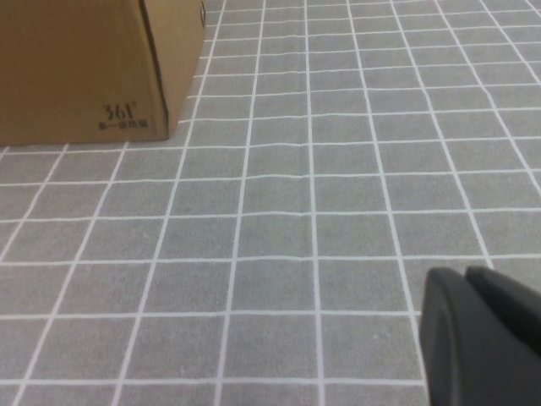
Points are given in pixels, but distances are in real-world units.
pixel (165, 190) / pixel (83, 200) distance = 2.2 inches
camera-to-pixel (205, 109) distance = 17.0 inches
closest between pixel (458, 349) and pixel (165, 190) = pixel (458, 349)
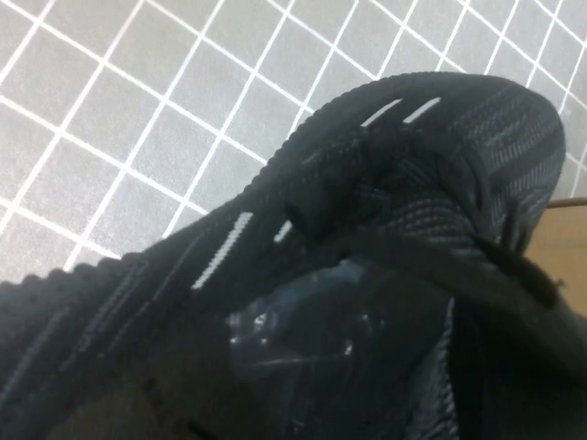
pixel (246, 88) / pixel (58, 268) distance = 6.2 inches
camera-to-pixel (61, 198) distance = 12.1 inches
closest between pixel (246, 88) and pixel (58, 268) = pixel (58, 268)
